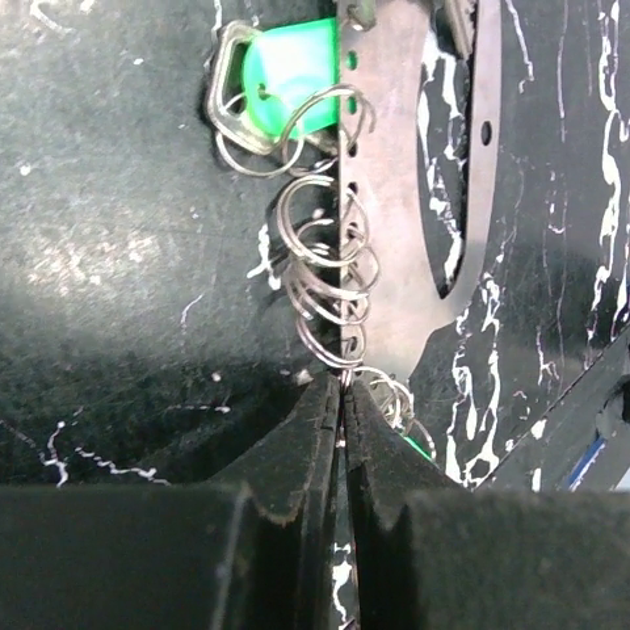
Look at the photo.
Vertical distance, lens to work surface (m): 0.105
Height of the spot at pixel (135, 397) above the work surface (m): 0.000
